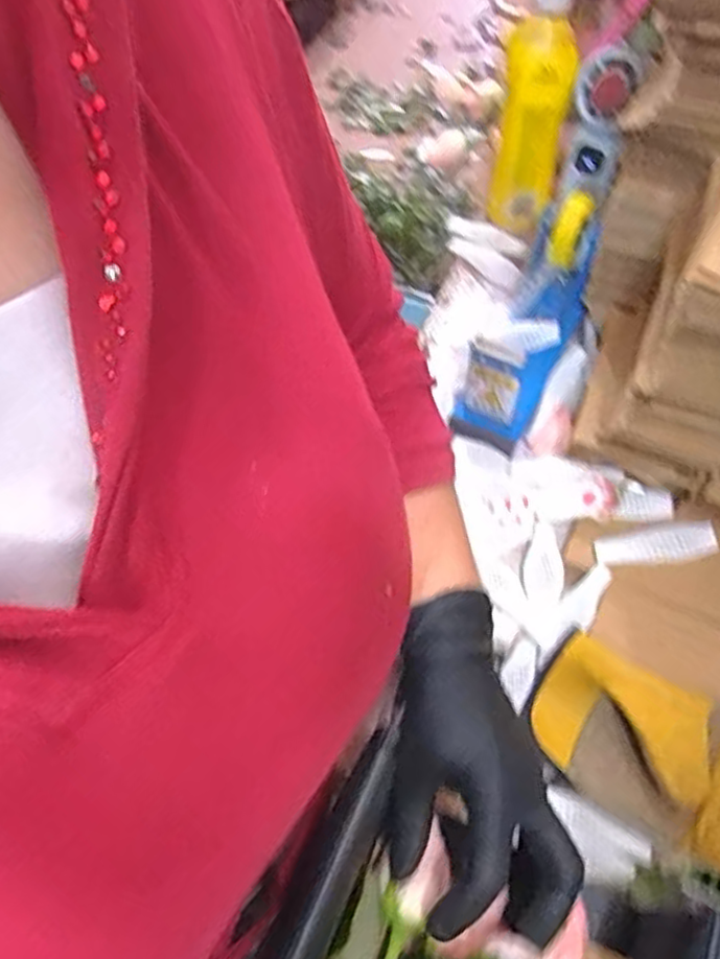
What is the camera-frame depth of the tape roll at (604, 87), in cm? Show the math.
Opposite edges: (608, 45), (608, 121)
True size parallel to the image plane ~ 6.7 cm
Size in the image = 121 - 45 = 76 px
Focal length ~ 690 px
Depth = focal length * true size / size in the image = 690 * 6.7 / 76 = 60.8 cm
